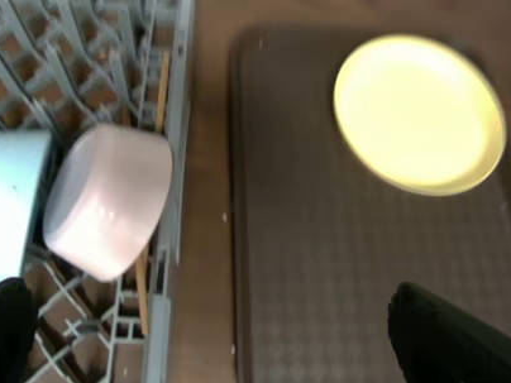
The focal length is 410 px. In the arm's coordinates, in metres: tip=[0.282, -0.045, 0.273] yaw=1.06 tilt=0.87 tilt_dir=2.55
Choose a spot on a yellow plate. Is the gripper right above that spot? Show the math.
Yellow plate: pixel (418, 105)
Going straight down, the gripper lands at: (176, 326)
Error right in the image: about 0.257 m
Error up in the image: about 0.227 m
Image right, in the arm's axes = (cos(yaw), sin(yaw)) = (cos(1.06), sin(1.06)) = (0.489, 0.872)
Image up, in the arm's axes = (-sin(yaw), cos(yaw)) = (-0.872, 0.489)
Move = error right * image right + error up * image up = 0.257 * (0.489, 0.872) + 0.227 * (-0.872, 0.489) = (-0.072, 0.335) m
Target = tip + move = (0.282, -0.045) + (-0.072, 0.335) = (0.210, 0.290) m
Distance to move = sqrt((-0.072)^2 + 0.335^2) = 0.343 m
Lined up (within 0.02 m)? 0.343 >= 0.02, so no
